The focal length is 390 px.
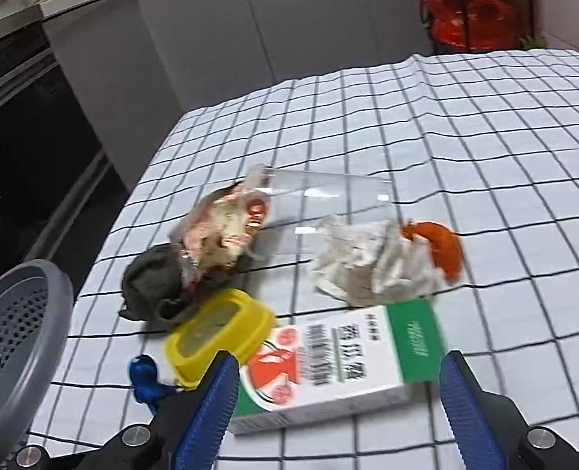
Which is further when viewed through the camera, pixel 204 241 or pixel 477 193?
pixel 477 193

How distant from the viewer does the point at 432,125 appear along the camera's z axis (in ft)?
1.211

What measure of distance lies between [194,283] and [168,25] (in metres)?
1.191

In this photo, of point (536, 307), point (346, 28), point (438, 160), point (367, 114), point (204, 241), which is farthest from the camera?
point (346, 28)

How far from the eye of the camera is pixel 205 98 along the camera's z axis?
51.08 inches

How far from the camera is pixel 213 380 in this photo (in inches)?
3.90

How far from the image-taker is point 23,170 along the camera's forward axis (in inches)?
24.12

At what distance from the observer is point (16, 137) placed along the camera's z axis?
59.5cm

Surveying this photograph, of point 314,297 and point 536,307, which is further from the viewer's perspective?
point 314,297

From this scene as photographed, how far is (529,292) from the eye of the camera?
20.1 centimetres

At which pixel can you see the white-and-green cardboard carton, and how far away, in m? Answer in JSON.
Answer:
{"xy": [337, 367], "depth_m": 0.181}

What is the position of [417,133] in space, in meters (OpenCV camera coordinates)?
(0.126, -0.104, 0.367)

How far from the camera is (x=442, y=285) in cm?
22.6

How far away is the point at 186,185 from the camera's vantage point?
0.437m

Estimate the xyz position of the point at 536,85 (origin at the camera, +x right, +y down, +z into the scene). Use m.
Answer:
(0.306, -0.202, 0.399)

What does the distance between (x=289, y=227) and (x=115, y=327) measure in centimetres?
16.8

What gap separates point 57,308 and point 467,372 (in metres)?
0.341

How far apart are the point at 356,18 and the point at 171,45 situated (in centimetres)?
61.0
